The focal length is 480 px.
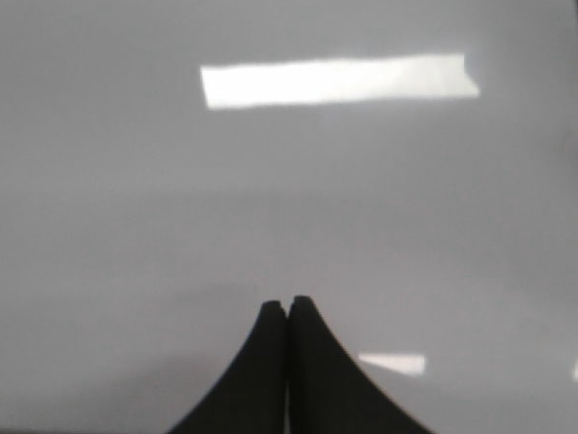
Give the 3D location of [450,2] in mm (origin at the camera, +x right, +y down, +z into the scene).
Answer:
(60, -80, 177)

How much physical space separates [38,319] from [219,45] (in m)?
0.117

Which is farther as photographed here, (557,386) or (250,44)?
(250,44)

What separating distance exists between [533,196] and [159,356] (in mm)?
141

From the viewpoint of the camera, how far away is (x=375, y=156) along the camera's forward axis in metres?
0.171

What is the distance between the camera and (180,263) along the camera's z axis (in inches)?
6.61

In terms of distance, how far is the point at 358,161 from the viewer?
0.171m

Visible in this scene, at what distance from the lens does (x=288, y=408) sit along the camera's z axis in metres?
0.099

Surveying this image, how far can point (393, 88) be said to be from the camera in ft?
0.584

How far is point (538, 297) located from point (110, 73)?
0.171 metres

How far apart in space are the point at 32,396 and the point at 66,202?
0.215 ft

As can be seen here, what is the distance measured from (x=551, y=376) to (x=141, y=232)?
5.64 inches

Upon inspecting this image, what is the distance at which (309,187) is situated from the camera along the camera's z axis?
171 mm

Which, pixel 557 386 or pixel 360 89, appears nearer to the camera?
pixel 557 386

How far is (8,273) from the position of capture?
169mm

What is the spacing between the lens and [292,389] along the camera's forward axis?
0.307ft

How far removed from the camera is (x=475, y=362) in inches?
6.11

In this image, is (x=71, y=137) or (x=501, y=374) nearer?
(x=501, y=374)

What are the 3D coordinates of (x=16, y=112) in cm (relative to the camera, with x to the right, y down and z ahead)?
(-10.2, -3.9, 17.8)

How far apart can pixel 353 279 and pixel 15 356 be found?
118mm

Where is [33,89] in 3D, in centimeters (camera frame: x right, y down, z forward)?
(-9.6, -4.8, 17.9)
